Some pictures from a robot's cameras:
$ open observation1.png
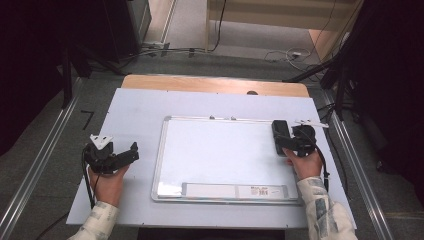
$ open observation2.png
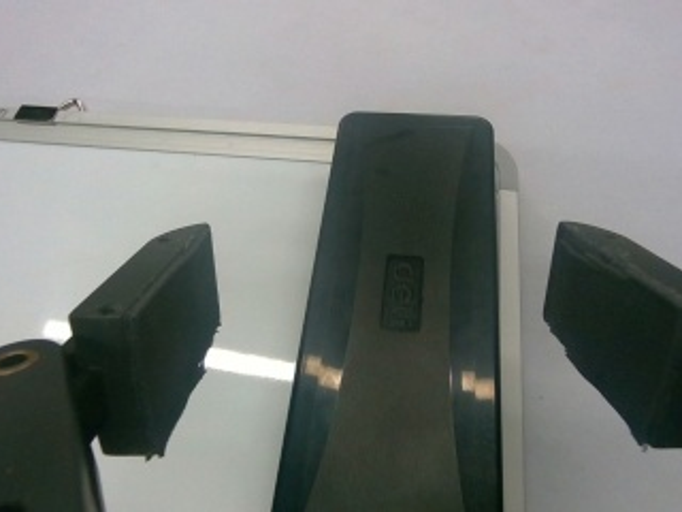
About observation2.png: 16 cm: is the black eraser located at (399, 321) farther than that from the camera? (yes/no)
No
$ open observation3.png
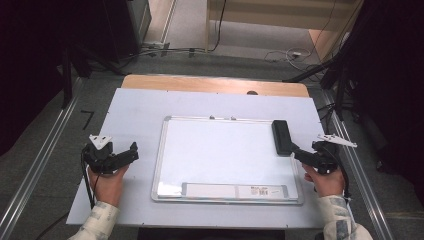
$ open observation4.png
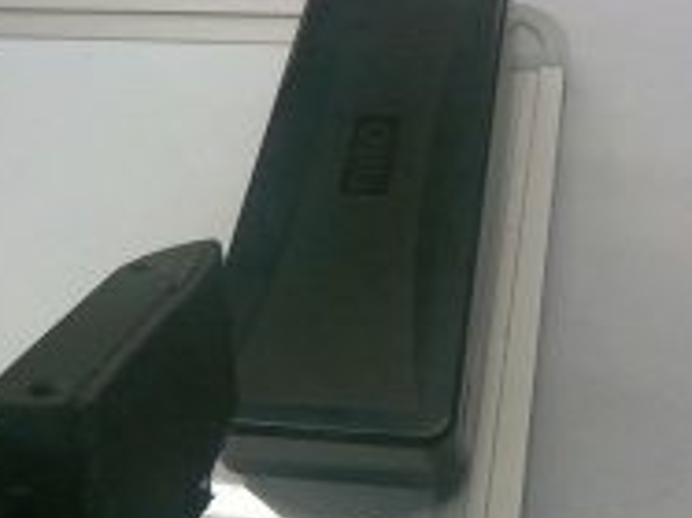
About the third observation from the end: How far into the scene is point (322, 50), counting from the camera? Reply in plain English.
The photo places point (322, 50) at a depth of 22.5 cm.
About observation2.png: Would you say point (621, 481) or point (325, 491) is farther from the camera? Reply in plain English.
Depth comparison of point (621, 481) and point (325, 491): the farther is point (621, 481).
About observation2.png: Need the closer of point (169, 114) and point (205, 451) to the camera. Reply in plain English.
In the depth comparison of point (169, 114) and point (205, 451), the closer one is point (205, 451).
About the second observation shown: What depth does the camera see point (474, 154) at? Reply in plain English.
Seen from the camera, point (474, 154) lies at a depth of 14.3 cm.
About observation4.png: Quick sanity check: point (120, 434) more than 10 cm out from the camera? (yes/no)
No
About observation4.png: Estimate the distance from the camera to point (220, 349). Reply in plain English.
The distance from the camera to point (220, 349) is 9.8 cm.
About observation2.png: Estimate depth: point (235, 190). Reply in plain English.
Relative to the camera, point (235, 190) sits at a depth of 18.0 cm.
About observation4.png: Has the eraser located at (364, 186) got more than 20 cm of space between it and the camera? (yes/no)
No
